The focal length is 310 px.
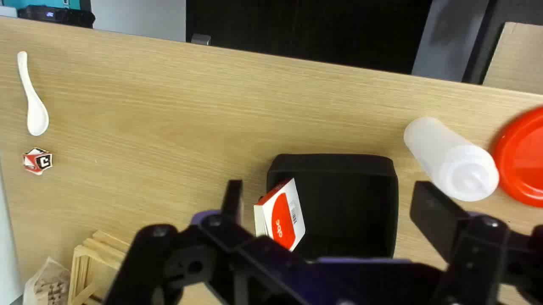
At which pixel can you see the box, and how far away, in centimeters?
(333, 162), 40.4 centimeters

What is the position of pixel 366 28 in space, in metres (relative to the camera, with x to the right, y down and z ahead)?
(0.324, -0.432, 1.068)

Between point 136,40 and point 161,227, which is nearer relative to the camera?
point 161,227

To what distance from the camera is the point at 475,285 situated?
76 millimetres

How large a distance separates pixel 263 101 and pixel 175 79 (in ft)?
0.453

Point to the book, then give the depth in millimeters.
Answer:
(284, 216), 432 millimeters

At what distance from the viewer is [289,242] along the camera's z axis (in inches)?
17.29

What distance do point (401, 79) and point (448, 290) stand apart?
14.92 inches

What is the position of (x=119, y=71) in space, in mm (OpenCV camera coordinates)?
(-236, -129, 484)

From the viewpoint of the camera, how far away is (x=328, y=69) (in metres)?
0.420

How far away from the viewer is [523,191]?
1.343 feet

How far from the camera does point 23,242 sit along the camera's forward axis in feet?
2.173

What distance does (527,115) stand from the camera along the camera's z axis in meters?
0.386

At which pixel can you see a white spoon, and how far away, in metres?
[34, 101], 0.521 metres

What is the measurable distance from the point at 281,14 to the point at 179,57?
2.539 ft

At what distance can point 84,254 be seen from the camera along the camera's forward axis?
0.567 meters

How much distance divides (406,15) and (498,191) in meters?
0.802

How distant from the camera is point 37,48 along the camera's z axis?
50.1cm

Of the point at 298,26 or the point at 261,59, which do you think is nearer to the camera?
the point at 261,59

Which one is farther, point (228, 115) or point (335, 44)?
point (335, 44)
